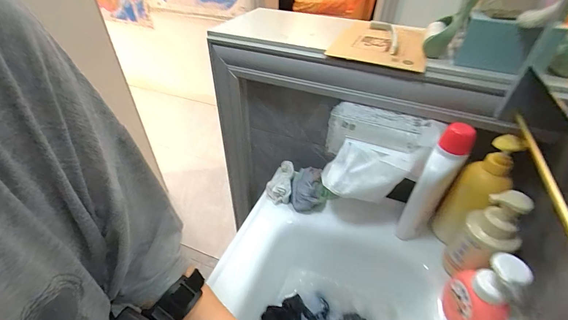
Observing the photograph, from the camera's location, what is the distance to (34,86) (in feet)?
0.569

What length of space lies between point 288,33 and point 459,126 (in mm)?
627

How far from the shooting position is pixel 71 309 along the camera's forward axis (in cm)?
22.7

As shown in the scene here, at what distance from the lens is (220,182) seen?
5.911 feet

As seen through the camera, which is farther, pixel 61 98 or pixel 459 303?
pixel 459 303

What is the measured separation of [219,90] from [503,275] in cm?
64.8

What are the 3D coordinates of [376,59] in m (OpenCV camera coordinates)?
(0.171, -0.184, 0.507)

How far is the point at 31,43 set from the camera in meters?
0.169

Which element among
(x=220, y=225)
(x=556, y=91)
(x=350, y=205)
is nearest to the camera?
(x=556, y=91)

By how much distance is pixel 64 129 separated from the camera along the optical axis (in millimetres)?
194

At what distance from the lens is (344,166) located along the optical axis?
0.547 meters

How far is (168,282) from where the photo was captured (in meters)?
0.319

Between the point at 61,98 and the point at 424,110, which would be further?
the point at 424,110

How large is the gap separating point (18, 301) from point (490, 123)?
2.098 feet

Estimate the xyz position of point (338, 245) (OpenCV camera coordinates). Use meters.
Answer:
(0.122, 0.191, 0.615)

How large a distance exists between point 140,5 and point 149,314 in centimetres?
225.6

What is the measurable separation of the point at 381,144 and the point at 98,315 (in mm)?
494

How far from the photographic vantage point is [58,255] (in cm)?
20.7

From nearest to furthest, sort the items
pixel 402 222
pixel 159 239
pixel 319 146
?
pixel 159 239 < pixel 402 222 < pixel 319 146

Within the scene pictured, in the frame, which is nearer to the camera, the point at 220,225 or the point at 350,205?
the point at 350,205

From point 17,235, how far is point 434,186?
0.555m

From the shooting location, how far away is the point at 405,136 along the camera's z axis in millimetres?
520

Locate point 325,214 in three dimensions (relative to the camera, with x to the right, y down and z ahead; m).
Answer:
(0.094, 0.124, 0.621)
